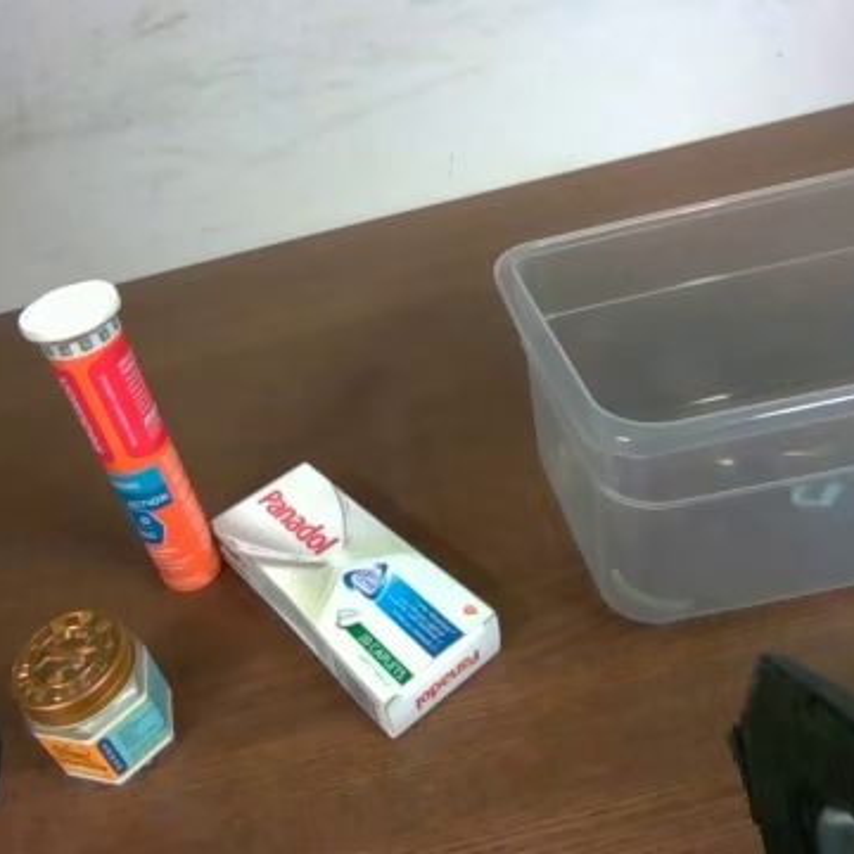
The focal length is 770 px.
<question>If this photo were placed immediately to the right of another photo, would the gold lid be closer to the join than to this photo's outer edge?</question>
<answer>yes</answer>
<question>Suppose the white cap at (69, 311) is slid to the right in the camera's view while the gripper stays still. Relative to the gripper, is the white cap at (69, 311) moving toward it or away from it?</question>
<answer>toward it</answer>
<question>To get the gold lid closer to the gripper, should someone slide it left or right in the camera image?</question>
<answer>right</answer>
